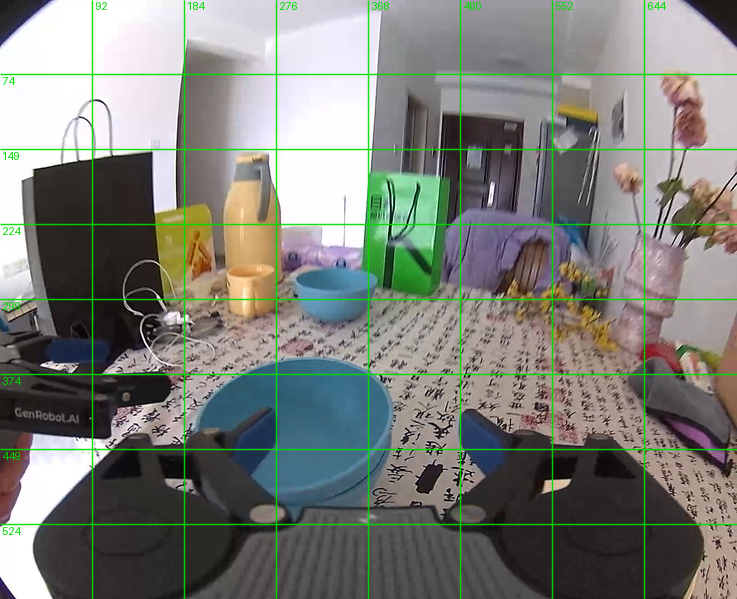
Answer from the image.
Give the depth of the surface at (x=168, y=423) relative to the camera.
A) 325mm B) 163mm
A) 325mm
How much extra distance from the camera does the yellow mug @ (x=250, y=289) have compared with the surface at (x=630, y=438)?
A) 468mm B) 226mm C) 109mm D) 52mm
B) 226mm
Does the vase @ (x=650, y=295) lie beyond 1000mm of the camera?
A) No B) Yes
A) No
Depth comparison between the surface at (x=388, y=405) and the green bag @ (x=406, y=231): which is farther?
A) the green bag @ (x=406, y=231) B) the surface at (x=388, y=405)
A) the green bag @ (x=406, y=231)
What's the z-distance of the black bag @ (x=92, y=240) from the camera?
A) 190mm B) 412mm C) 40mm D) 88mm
B) 412mm
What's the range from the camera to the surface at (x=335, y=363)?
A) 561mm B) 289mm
B) 289mm
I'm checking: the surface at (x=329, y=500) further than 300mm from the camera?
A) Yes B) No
B) No
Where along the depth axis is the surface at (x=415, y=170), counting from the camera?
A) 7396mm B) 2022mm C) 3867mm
C) 3867mm
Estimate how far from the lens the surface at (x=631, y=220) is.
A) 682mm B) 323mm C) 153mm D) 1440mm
D) 1440mm
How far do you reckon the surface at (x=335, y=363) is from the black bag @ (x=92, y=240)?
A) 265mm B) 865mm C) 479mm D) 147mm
C) 479mm
